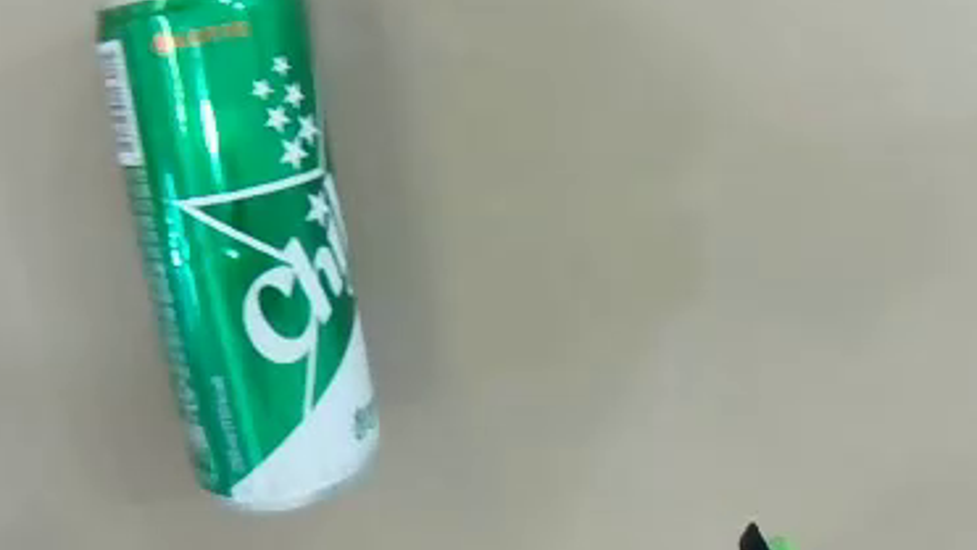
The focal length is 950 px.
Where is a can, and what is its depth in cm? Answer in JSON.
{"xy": [238, 275], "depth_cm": 21.7}
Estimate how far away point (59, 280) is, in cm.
26.3
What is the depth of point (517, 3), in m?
0.253
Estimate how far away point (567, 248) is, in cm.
28.0
